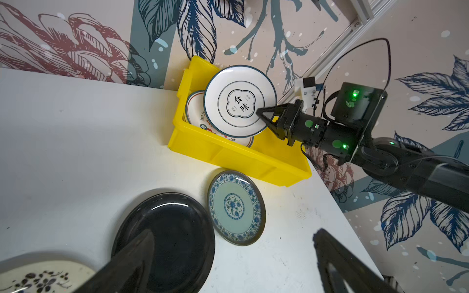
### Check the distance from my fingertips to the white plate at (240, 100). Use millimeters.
356

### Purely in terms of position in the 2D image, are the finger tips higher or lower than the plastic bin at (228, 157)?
Lower

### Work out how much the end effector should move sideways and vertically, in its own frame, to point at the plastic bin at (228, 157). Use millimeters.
left: 7 / down: 105

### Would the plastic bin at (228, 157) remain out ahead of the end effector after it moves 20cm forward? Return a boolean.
True

